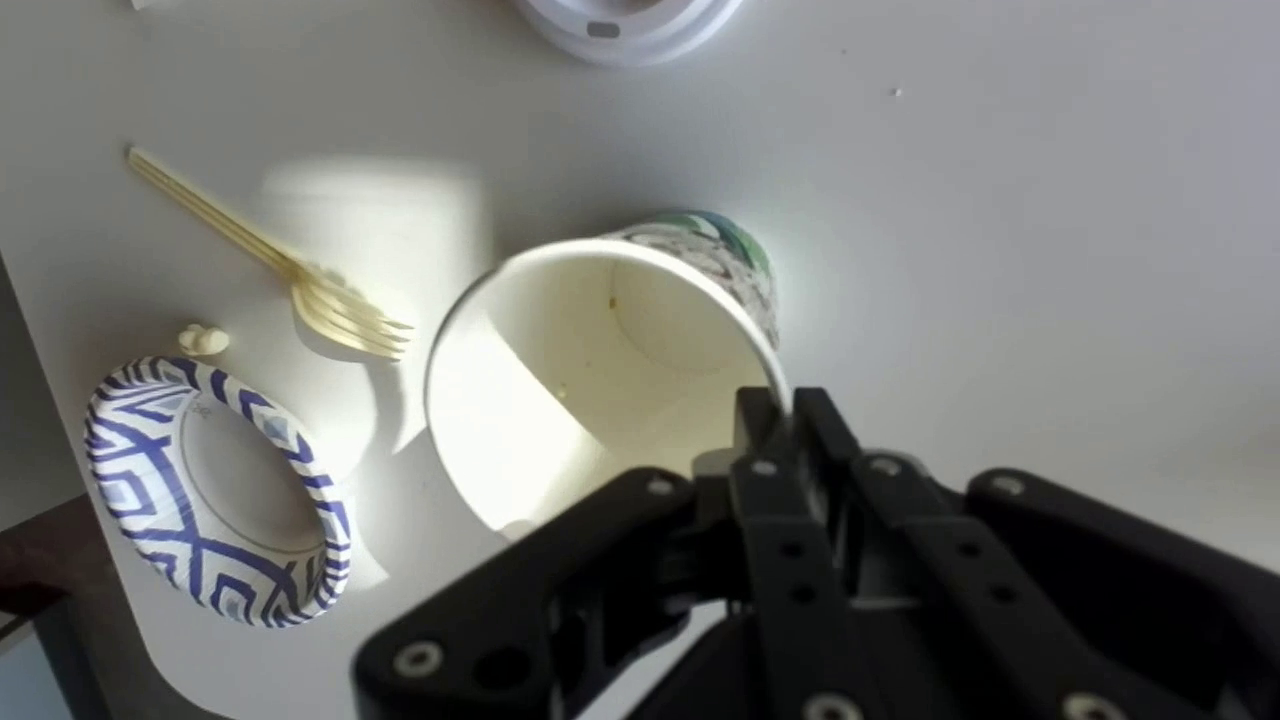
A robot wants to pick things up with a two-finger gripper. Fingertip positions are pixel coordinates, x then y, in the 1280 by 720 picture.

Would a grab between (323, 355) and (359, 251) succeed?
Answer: Yes

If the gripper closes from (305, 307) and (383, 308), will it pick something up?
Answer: No

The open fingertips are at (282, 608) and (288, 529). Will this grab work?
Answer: Yes

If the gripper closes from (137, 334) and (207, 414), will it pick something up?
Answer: Yes

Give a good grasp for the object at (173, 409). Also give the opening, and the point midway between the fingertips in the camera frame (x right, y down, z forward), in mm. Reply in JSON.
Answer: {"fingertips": [[142, 336], [204, 411]], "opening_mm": 46, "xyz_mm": [-234, 6, 364]}

